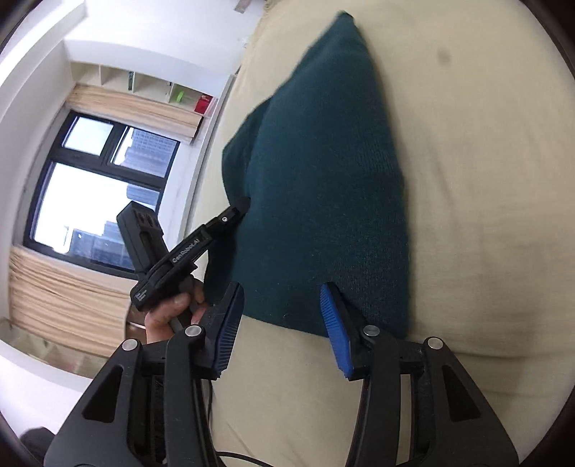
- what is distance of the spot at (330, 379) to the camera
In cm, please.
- Close to 12.7 centimetres.
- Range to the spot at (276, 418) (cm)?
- About 15.4 centimetres.
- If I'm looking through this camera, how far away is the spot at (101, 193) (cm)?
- Somewhere near 207.3 centimetres.
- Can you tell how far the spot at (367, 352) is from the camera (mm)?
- 70 millimetres, roughly.
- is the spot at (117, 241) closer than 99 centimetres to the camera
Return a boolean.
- false
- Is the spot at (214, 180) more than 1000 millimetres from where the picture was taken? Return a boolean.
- false
